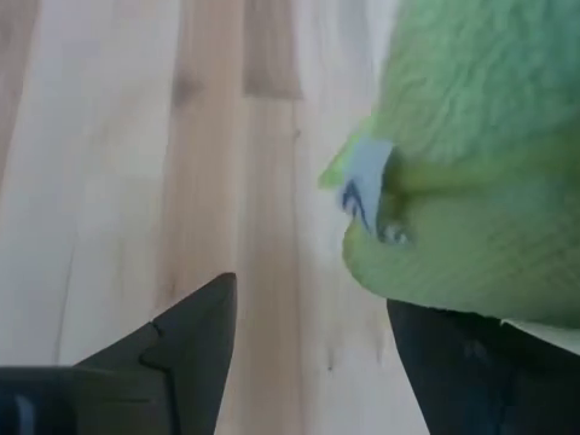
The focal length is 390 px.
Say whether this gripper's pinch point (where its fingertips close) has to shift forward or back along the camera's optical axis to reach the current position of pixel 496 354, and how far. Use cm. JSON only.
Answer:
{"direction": "back", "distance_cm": 4.6}

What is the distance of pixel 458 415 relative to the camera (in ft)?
0.24

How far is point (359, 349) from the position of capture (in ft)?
0.69

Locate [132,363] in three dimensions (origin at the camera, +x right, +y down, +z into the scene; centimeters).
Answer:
(-2.4, 2.2, 5.8)

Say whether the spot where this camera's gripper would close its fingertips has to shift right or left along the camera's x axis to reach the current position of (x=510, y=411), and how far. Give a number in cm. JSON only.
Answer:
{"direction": "right", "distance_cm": 2.7}

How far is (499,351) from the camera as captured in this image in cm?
6.4

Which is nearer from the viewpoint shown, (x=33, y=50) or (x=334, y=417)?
(x=334, y=417)

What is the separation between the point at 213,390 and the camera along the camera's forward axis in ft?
0.27

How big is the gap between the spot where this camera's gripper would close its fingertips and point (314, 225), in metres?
0.12

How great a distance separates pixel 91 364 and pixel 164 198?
16.8 cm

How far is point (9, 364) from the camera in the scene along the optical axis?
0.18 meters

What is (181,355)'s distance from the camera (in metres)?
0.06

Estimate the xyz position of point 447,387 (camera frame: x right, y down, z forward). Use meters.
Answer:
(0.031, 0.033, 0.077)

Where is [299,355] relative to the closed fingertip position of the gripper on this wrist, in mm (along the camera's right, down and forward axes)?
(-2, 53, 95)

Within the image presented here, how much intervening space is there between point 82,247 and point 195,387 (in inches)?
6.53

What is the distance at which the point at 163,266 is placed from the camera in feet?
0.68

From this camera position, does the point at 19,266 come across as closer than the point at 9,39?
Yes

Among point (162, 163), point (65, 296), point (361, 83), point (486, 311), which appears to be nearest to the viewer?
point (486, 311)

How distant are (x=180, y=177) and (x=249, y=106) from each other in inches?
2.47

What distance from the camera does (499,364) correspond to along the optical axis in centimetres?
6.2

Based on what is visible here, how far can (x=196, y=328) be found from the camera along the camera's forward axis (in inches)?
2.76

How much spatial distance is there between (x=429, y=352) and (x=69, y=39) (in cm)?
27.1

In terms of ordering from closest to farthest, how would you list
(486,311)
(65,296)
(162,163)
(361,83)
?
(486,311)
(65,296)
(162,163)
(361,83)

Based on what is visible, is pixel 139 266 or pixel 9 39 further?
pixel 9 39

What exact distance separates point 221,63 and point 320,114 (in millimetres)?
72

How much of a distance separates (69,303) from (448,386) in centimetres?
18.8

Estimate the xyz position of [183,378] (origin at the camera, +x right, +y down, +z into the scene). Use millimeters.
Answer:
(-18, 26, 63)
